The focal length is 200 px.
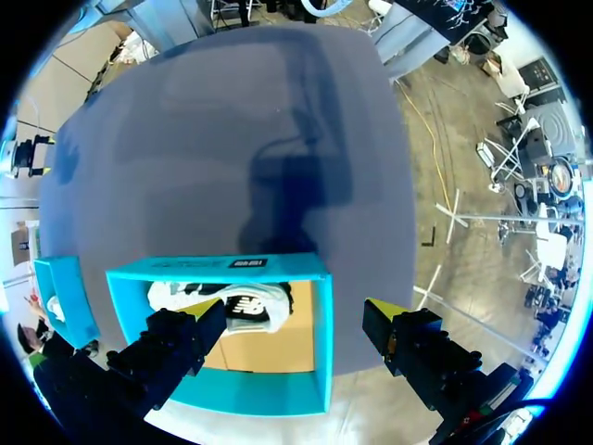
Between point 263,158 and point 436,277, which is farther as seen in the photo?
point 436,277

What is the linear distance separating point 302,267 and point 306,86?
37.3 centimetres

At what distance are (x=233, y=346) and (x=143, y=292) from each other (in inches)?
9.13

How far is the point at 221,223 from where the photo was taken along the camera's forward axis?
356 mm

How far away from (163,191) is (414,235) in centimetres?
55.4

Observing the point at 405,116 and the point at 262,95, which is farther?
the point at 405,116

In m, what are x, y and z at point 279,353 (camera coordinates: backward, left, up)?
(-0.367, 0.035, -0.279)

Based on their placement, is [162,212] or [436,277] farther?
[436,277]

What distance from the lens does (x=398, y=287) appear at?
0.378 m

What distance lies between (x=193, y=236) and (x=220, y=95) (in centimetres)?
31.4

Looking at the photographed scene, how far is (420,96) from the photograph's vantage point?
113.3 centimetres

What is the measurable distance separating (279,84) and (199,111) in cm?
18.6

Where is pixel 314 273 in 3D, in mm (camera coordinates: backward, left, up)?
(-229, -23, -56)

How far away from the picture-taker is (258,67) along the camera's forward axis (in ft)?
1.121

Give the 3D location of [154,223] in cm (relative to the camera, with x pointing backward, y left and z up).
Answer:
(-34.9, 30.8, 0.7)

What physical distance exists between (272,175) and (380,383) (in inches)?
79.44

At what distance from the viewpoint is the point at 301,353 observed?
14.53 inches

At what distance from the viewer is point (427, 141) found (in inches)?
45.39

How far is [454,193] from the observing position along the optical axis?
117.9 centimetres

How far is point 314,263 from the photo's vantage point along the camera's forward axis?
0.281 m

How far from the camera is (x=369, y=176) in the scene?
1.193 ft
